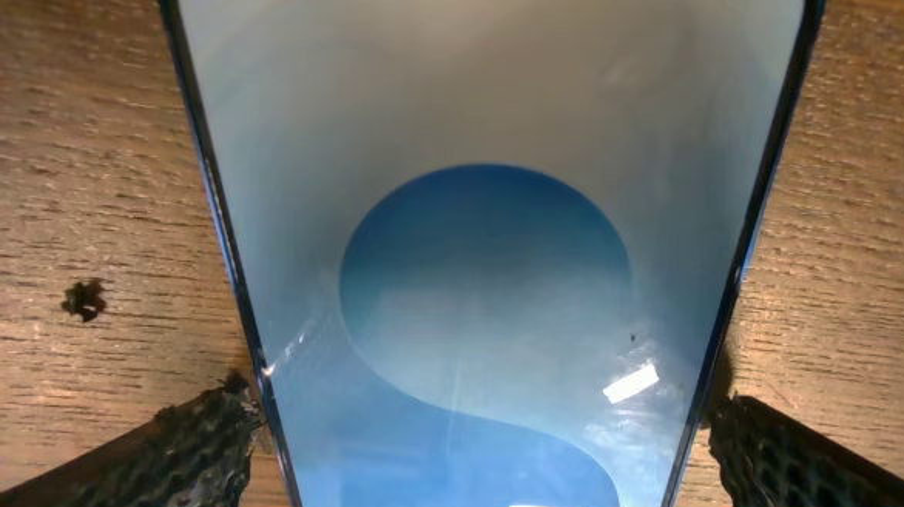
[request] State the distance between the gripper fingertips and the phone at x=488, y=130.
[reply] Roughly 2.2in.
